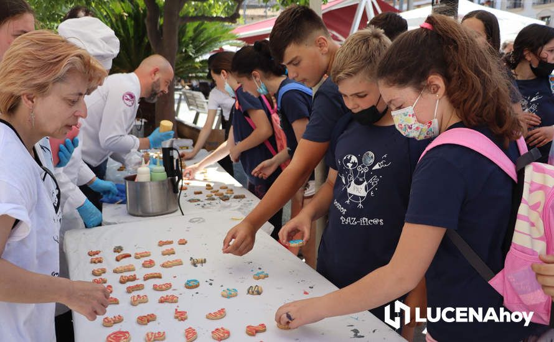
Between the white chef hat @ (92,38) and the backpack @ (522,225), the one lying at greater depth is the white chef hat.
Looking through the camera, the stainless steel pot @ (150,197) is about 241 cm away.
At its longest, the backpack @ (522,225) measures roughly 41 cm.
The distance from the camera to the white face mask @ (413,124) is 153 cm.
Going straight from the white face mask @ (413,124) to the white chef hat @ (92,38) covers 171 cm.
